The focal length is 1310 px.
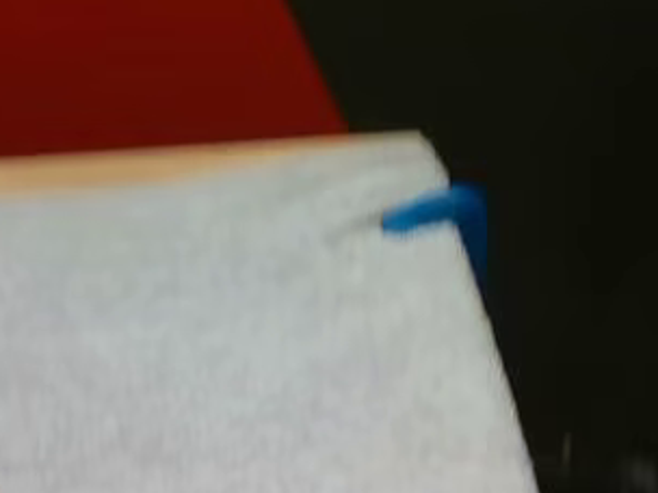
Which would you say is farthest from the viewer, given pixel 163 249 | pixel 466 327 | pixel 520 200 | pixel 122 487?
pixel 520 200

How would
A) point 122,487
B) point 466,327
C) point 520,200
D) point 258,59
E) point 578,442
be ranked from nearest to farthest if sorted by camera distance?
point 122,487, point 466,327, point 258,59, point 520,200, point 578,442

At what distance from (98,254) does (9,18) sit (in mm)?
400

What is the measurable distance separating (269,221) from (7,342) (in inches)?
5.80

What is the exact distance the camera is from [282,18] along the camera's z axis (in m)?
1.014

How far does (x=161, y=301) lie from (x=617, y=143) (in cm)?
59.3

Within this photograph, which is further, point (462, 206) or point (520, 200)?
point (520, 200)

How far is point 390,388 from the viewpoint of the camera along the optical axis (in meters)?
0.587

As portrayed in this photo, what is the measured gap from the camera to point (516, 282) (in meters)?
1.218

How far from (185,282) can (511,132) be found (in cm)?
52.4

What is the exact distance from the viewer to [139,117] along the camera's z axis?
41.96 inches

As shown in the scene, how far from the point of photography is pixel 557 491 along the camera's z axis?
1427 mm

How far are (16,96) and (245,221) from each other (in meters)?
0.430

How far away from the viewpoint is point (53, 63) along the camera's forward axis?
3.355 ft

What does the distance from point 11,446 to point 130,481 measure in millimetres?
55

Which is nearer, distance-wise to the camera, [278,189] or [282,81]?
[278,189]

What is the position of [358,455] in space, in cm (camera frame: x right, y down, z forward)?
(1.2, 8.8, 55.8)

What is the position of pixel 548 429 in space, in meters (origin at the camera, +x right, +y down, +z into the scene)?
(0.225, 0.188, 1.359)

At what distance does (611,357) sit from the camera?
1.294 meters

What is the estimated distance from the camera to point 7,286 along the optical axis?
2.088 feet

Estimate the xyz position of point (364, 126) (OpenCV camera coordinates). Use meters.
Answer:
(0.030, -0.100, 1.093)

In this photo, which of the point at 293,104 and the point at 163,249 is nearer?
the point at 163,249

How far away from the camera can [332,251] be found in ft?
2.162
